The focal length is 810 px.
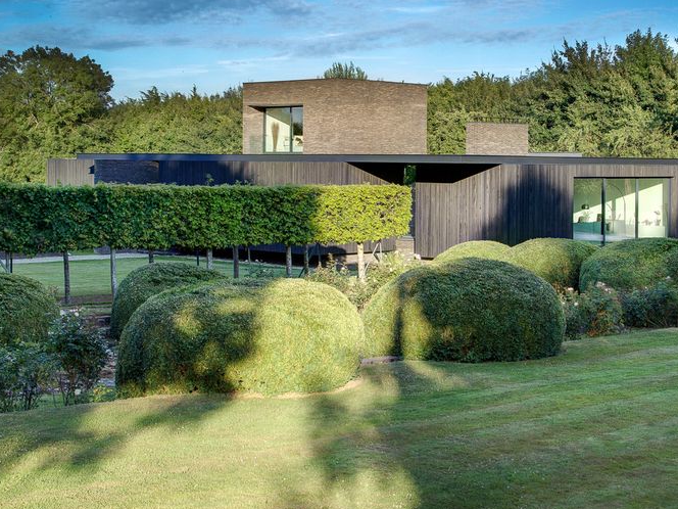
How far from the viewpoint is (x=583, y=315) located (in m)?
10.5

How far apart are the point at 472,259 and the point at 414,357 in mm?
1533

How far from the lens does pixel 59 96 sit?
54.6 m

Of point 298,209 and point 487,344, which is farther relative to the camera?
point 298,209

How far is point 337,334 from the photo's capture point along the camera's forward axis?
7.22m

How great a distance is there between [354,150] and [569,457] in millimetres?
28152

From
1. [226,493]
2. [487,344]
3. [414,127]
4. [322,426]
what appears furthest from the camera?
[414,127]

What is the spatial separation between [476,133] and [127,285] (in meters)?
20.2

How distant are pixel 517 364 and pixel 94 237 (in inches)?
483

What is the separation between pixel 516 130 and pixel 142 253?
14.9 m

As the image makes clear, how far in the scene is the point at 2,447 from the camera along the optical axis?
546cm

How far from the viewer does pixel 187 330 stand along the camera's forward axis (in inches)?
275

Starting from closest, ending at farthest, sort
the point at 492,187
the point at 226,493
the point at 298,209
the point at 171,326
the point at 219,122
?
1. the point at 226,493
2. the point at 171,326
3. the point at 298,209
4. the point at 492,187
5. the point at 219,122

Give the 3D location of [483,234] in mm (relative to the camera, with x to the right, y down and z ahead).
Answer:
(4404, -604, 24329)

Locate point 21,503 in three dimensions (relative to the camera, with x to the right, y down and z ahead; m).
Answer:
(-1.69, 1.33, 4.56)

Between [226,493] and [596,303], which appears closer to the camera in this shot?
[226,493]

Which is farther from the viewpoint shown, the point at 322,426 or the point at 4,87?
the point at 4,87

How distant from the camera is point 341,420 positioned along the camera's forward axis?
6.08 meters

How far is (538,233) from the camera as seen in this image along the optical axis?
2410cm

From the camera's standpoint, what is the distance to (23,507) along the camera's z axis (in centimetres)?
450

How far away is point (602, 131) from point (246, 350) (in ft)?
126

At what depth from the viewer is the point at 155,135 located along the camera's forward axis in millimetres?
51189

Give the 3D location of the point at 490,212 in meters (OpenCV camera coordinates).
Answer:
(4.61, -1.28, 24.22)
